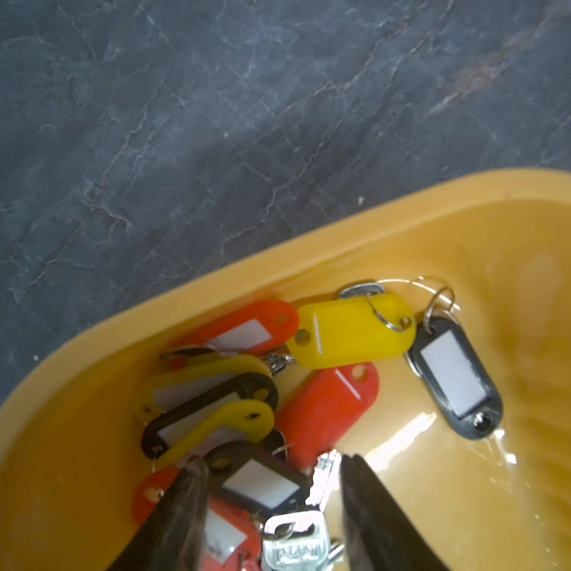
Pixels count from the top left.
Prompt: Which sideways nudge to the black-tagged key at column 443, row 358 is the risky one with the silver key at column 297, row 538 nearby, left or right from the camera's view?
A) right
B) left
Response: B) left

Prompt: Which direction, right or left, would the black-tagged key at column 443, row 358 need to go to end up on the other side of the silver key at column 297, row 538 as seen by the camera?
A) left
B) right
Response: A) left

